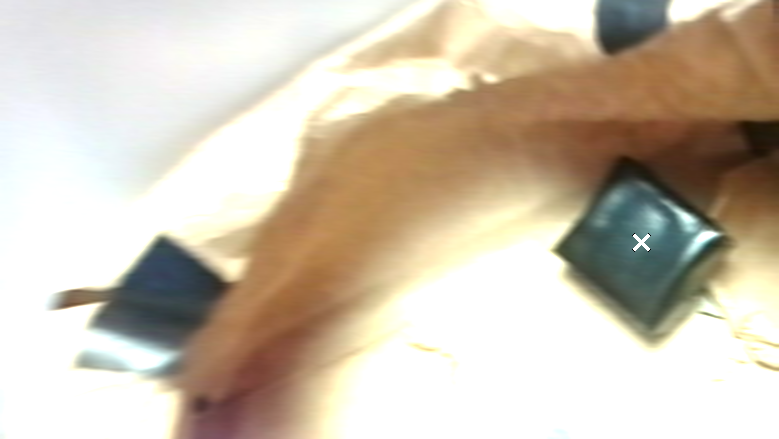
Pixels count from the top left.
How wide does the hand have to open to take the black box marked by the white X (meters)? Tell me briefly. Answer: 0.048 m, roughly.
